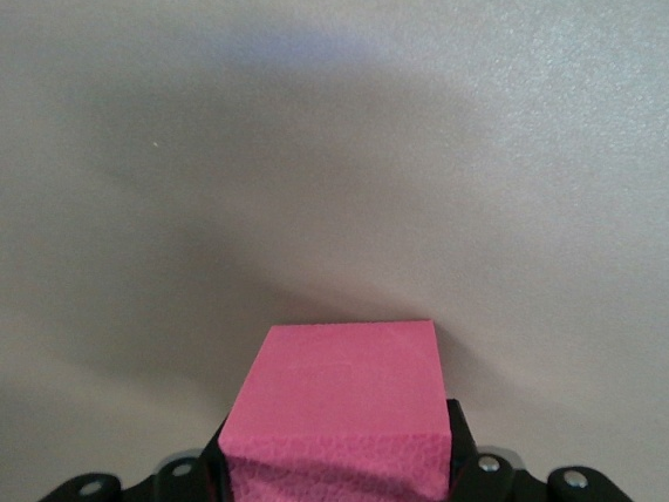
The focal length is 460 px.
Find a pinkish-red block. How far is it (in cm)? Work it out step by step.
Location: (334, 441)
Edges: (224, 426), (449, 426)
Size in pixels = 449 − 224 = 225 px
True size ≈ 5.8 cm
Depth = focal length × true size / size in pixels = 460 × 5.8 / 225 = 11.9 cm
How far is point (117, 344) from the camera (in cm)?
18.0
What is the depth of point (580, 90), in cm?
13.7
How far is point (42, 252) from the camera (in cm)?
16.8
